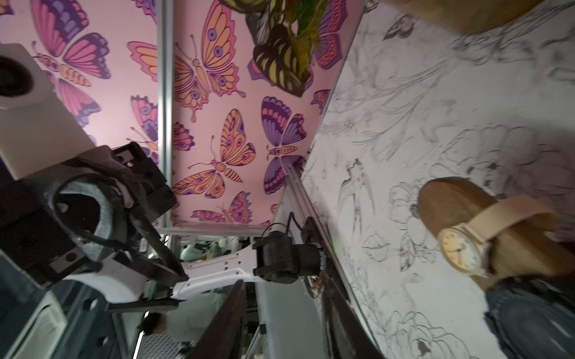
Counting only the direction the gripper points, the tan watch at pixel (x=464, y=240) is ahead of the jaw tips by 0.049 metres.
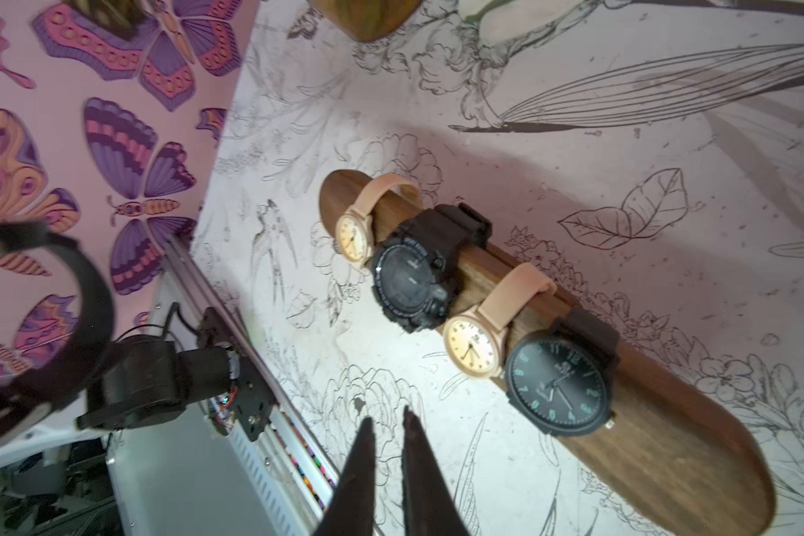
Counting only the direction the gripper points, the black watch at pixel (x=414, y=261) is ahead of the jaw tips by 0.080 metres.
